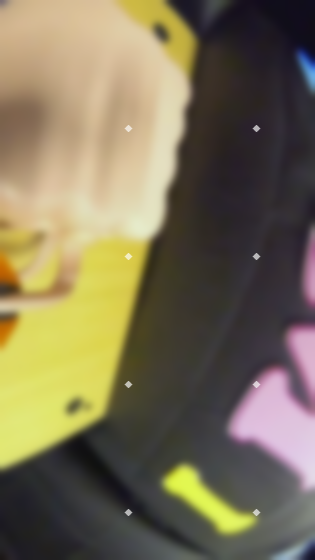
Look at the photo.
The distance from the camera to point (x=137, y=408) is 18.1 in.
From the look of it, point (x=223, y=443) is 12.1 in from the camera.
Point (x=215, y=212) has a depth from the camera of 12.7 in.
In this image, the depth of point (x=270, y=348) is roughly 10.4 in.
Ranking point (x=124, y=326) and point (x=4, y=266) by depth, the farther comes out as point (x=124, y=326).
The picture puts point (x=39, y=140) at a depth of 4.3 in.
